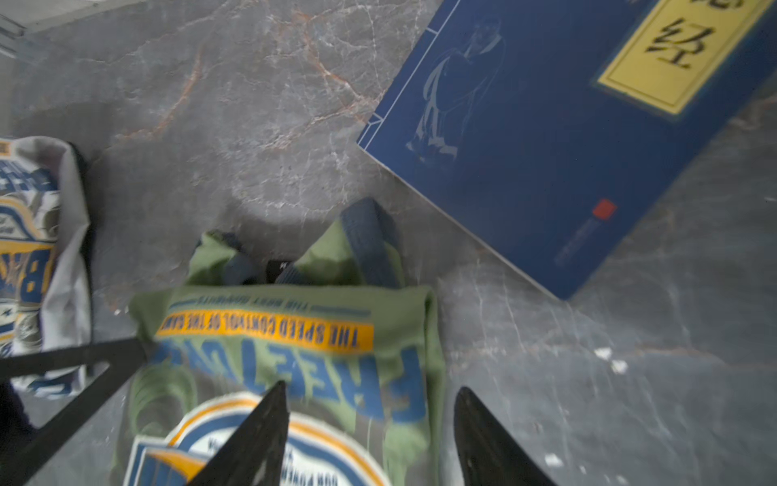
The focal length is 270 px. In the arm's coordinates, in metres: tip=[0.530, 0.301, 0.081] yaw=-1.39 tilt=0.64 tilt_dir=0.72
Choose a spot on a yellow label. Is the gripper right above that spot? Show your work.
Yellow label: pixel (689, 33)
Where the gripper would land: (387, 375)
Error right in the image ≈ 0.116 m
Error up in the image ≈ 0.126 m
Image right, in the arm's axes = (cos(yaw), sin(yaw)) = (cos(-1.39), sin(-1.39)) = (0.180, -0.984)
Image up, in the arm's axes = (-sin(yaw), cos(yaw)) = (0.984, 0.180)
Move = error right · image right + error up · image up = 0.116 · (0.180, -0.984) + 0.126 · (0.984, 0.180) = (0.145, -0.091) m
Goal = tip + move = (0.530, 0.301) + (0.145, -0.091) = (0.675, 0.210) m
Distance to move = √(0.145² + (-0.091)²) = 0.171 m
Lined up (within 0.02 m)? 0.171 ≥ 0.02, so no
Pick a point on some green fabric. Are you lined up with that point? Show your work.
Green fabric: pixel (373, 392)
Where the gripper would land: (387, 375)
Error right in the image ≈ -0.006 m
Error up in the image ≈ -0.006 m
Image right, in the arm's axes = (cos(yaw), sin(yaw)) = (cos(-1.39), sin(-1.39)) = (0.180, -0.984)
Image up, in the arm's axes = (-sin(yaw), cos(yaw)) = (0.984, 0.180)
Move = error right · image right + error up · image up = -0.006 · (0.180, -0.984) + (-0.006) · (0.984, 0.180) = (-0.007, 0.005) m
Goal = tip + move = (0.530, 0.301) + (-0.007, 0.005) = (0.523, 0.306) m
Distance to move = √((-0.007)² + 0.005²) = 0.009 m
Lined up (within 0.02 m)? 0.009 < 0.02, so yes
